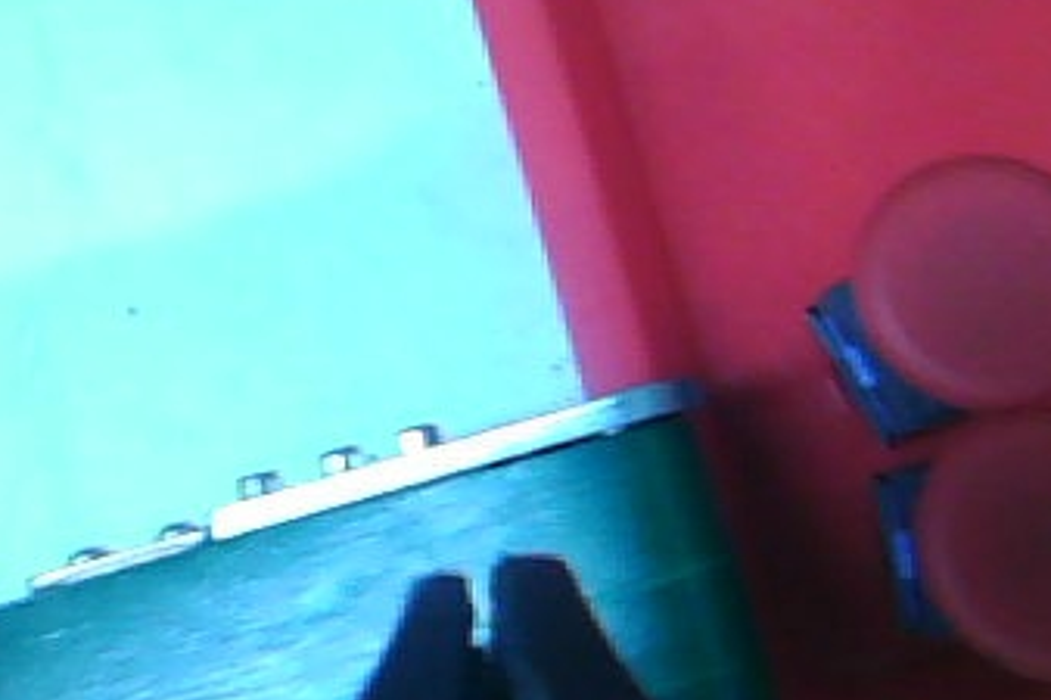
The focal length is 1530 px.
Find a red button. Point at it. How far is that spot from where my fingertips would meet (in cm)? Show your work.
Where the fingertips would meet: at (512, 689), depth ≈ 11.7 cm
Red button: at (984, 259), depth ≈ 22.5 cm
Forward = object depth - fingertip depth = 22.5 - 11.7 = 10.8 cm
Right of the fingertips ≈ 7.2 cm
Down from the fingertips ≈ -3.3 cm
Straight-line distance = √(forward² + right² + down²) = √(10.8² + 7.2² + (-3.3)²) = 13.4 cm
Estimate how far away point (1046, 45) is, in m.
0.307
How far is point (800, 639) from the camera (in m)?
0.292
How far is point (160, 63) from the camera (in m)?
0.335
